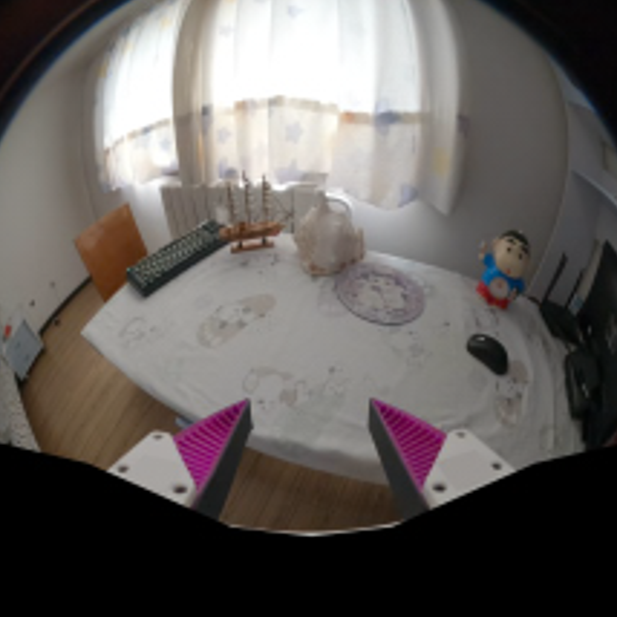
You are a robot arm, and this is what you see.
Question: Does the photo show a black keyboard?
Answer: yes

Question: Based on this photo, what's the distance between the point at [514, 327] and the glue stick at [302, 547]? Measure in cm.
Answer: There isn't a glue stick in this view.

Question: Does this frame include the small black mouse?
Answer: yes

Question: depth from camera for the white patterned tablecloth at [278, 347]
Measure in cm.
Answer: Looks like 48.1 cm.

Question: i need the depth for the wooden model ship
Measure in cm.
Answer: It's about 67.3 cm away.

